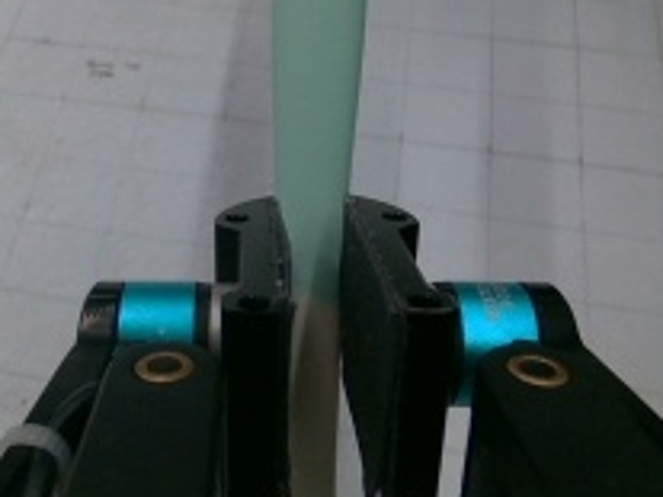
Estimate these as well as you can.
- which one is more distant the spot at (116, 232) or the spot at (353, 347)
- The spot at (116, 232).
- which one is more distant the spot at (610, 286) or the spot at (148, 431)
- The spot at (610, 286).
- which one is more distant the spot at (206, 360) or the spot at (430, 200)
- The spot at (430, 200).
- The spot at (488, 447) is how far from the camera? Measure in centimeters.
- Approximately 7.2 centimeters.
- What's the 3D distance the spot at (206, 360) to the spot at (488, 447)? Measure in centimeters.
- Approximately 2.9 centimeters.
